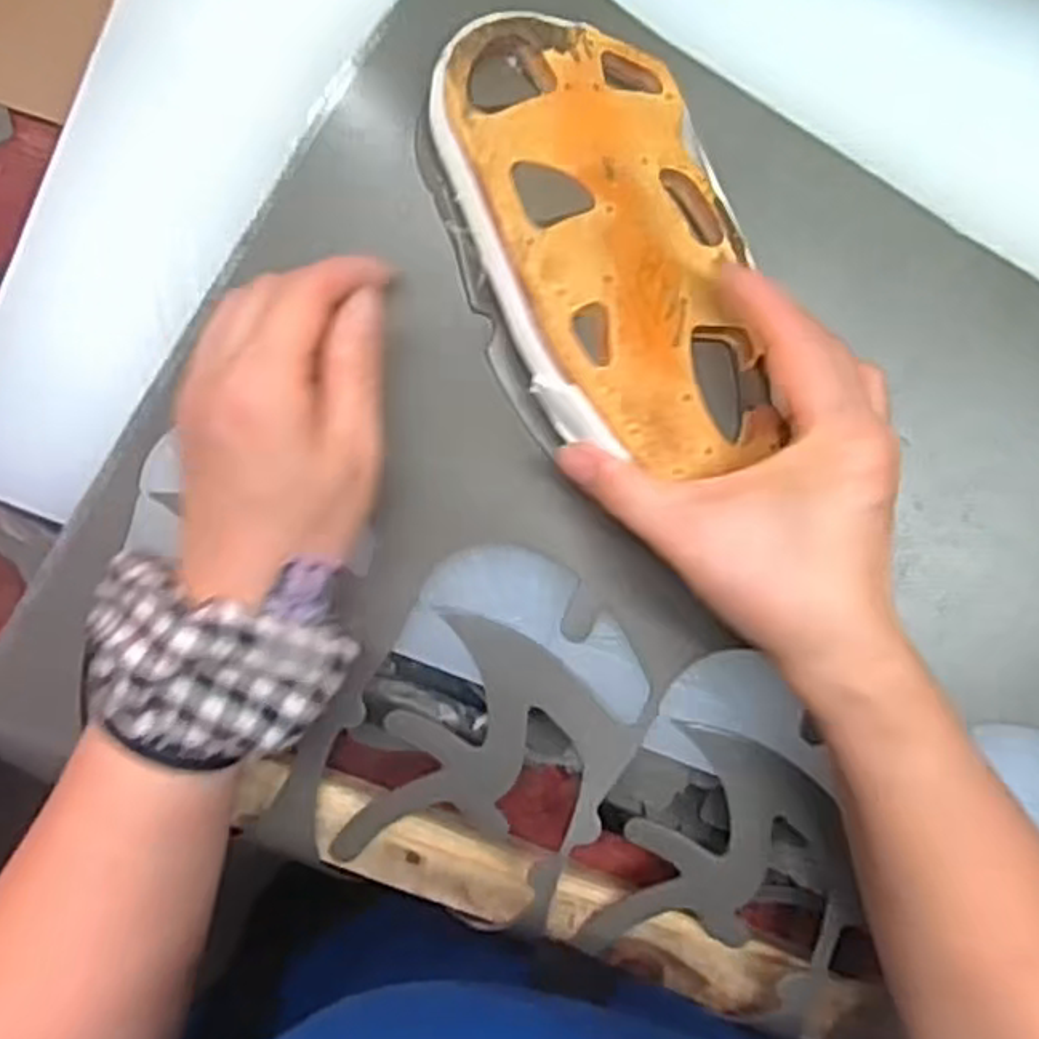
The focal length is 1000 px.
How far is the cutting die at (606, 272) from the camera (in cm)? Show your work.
Opposite edges: (512, 12), (701, 479)
Physical size ≈ 18.7 cm
Size in the image = √((701 − 512)² + (479 − 12)²) = 504 px
Depth = focal length × physical size ÷ size in the image = 1000 × 18.7 ÷ 504 = 37.1 cm
